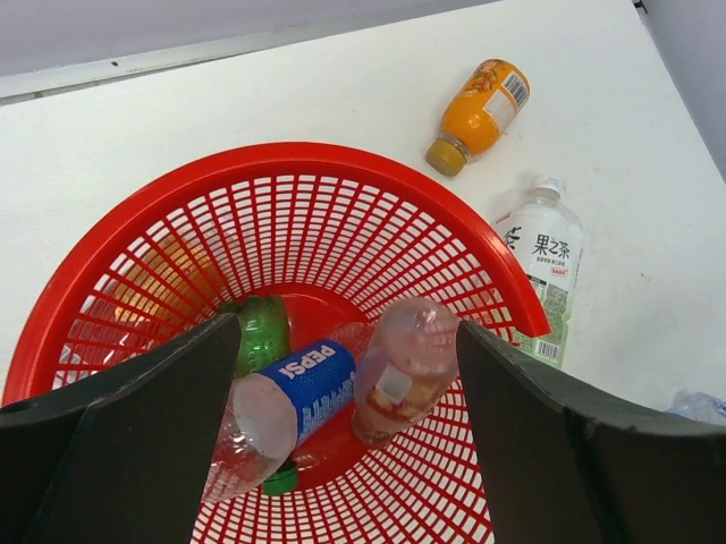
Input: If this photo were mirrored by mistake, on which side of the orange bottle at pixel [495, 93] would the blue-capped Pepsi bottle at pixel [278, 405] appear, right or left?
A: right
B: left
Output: A
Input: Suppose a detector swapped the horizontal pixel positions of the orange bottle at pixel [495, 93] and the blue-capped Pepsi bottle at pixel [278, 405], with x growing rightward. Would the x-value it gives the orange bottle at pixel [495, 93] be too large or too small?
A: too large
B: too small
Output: B
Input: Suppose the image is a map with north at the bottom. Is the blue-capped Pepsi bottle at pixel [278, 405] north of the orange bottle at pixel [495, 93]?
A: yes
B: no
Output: A
